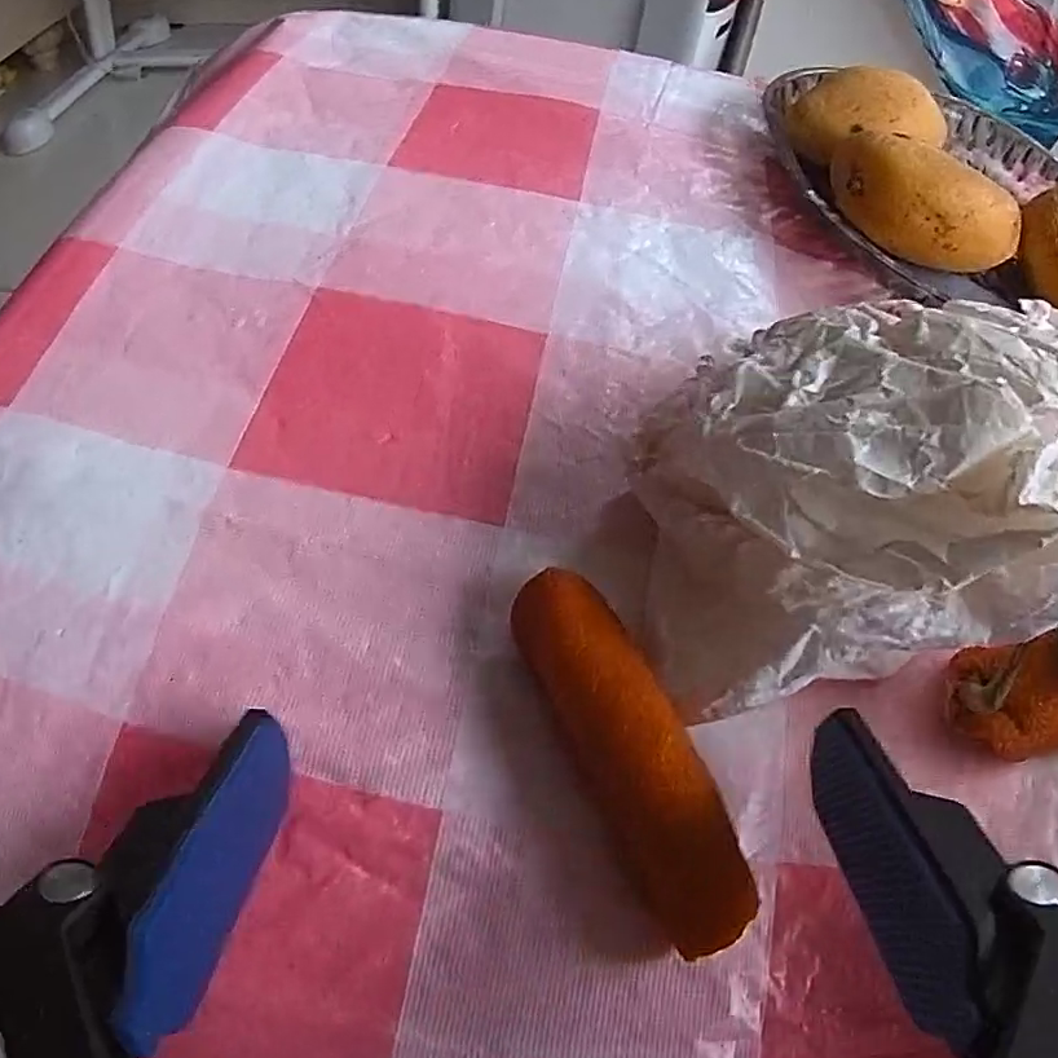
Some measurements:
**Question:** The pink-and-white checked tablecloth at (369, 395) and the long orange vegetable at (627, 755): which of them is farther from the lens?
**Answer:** the pink-and-white checked tablecloth

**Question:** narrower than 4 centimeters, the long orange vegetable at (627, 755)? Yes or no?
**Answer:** yes

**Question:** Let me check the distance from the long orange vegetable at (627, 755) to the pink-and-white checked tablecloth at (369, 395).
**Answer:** 9.1 centimeters

